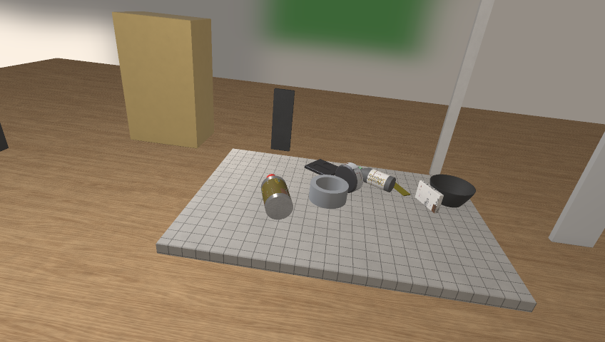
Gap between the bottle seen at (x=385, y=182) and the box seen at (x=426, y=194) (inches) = 2.6 inches
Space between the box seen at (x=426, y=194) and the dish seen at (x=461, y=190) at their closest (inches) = 0.6 inches
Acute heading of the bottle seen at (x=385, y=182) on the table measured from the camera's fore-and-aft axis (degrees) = 54 degrees
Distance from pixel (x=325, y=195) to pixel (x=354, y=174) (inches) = 4.6 inches
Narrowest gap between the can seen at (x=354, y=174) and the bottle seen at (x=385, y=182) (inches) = 2.1 inches
